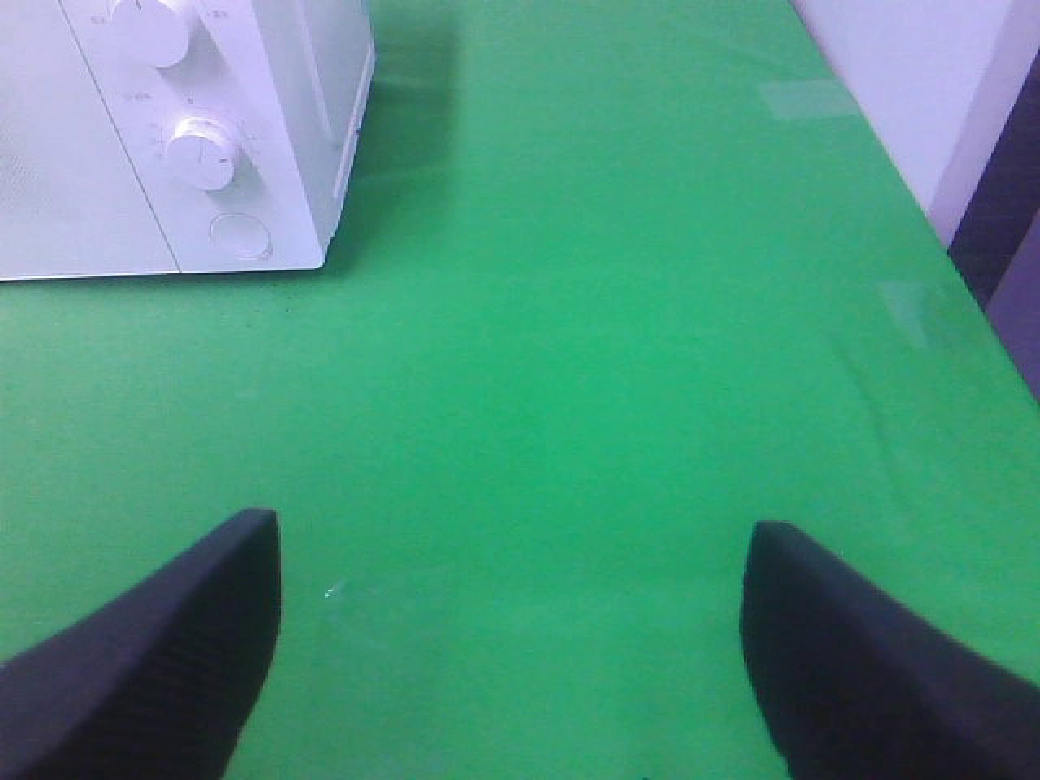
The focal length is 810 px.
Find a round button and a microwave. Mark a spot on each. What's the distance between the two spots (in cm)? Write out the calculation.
Round button: pixel (239, 234), depth ≈ 49.4 cm
Microwave: pixel (179, 134), depth ≈ 43.1 cm
Gap across the image ≈ 4.4 cm
Depth gap = 49.4 − 43.1 = 6.3 cm
Distance = √(gap across the image² + depth gap²) = √(4.4² + 6.3²) = 7.7 cm
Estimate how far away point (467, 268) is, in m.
0.54
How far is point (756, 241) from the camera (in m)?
0.55
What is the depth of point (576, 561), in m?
0.40
